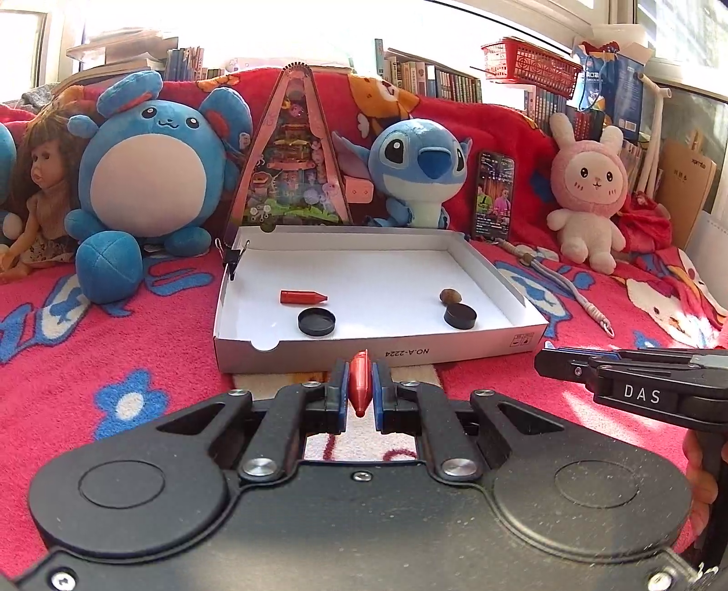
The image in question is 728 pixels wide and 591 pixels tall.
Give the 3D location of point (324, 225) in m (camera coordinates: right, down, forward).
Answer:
(-0.049, -0.080, 0.443)

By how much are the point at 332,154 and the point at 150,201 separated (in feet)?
0.73

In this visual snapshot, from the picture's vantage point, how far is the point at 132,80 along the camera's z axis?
0.27 m

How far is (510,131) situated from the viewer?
0.52 meters

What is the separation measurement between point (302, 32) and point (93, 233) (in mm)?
553

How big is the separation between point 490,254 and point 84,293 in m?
0.54

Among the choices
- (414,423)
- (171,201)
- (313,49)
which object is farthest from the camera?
(313,49)

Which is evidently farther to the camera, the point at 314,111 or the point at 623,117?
the point at 623,117

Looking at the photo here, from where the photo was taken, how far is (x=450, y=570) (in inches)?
1.36

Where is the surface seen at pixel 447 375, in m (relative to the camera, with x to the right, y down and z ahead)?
(0.071, 0.074, 0.268)

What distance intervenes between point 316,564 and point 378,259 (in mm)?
406

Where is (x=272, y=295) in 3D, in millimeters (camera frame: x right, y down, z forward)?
(-89, 10, 333)

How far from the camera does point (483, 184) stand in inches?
21.60

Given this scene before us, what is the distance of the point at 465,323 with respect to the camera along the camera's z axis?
324 millimetres

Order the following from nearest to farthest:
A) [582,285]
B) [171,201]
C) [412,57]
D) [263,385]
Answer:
[263,385]
[171,201]
[582,285]
[412,57]

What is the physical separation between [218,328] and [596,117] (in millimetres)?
811

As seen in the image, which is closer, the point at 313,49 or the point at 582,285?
the point at 582,285

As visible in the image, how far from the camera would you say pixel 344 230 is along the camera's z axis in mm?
436

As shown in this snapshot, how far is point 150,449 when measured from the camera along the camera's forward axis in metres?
0.06

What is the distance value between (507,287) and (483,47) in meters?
0.57

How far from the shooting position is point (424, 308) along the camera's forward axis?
349 millimetres

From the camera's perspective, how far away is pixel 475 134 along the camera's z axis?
1.726ft

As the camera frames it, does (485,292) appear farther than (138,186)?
Yes
